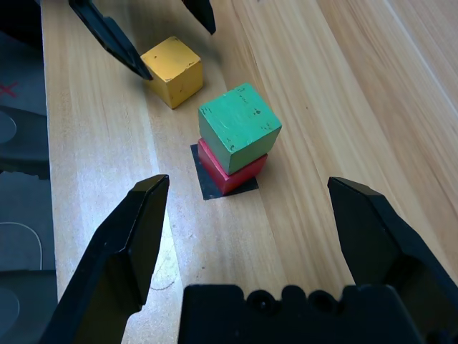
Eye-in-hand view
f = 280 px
(1) Could a parallel gripper set to 2.4 cm close around the yellow block at column 174, row 64? (Y/N)
Solution: N.
(2) Camera-to-green block at column 239, row 125 range?
Solution: 17.6 cm.
(3) Of the yellow block at column 174, row 64 and the red block at column 226, row 183, which sits deeper in the scene?
Solution: The yellow block.
